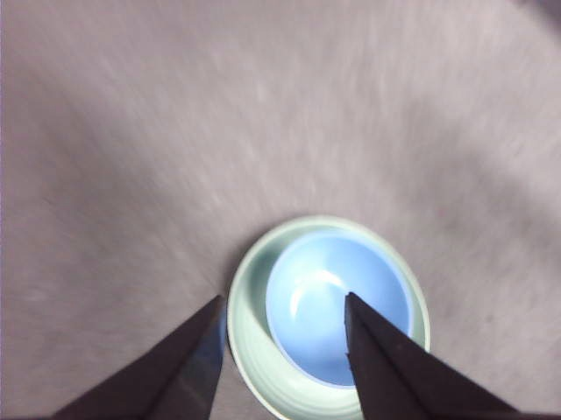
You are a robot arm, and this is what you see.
- Which way to the bowl near (x=337, y=302) from the tool tip, left or right?
= right
- Going 10cm along the direction the fingers point: short of the bowl near (x=337, y=302) still?
= Yes.
